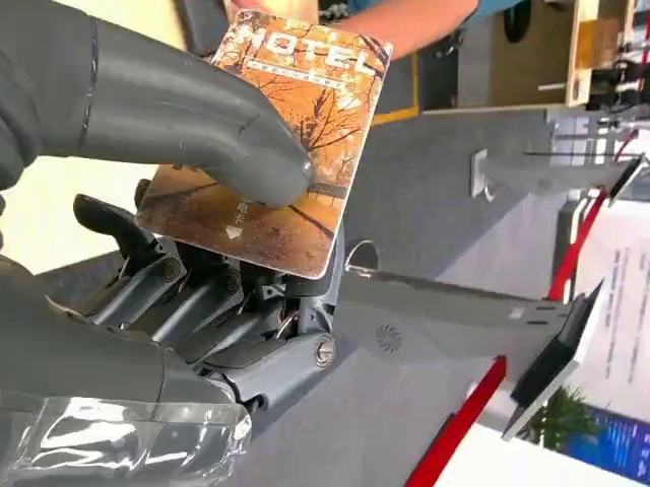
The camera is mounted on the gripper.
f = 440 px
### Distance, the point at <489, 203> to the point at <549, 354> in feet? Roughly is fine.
~10 ft

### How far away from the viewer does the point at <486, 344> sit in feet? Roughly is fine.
~4 ft

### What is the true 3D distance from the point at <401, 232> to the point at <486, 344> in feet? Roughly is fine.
~5 ft

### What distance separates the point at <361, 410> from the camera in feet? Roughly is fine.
~8 ft

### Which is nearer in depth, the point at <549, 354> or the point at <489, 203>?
the point at <549, 354>

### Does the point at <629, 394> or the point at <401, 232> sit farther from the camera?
the point at <629, 394>

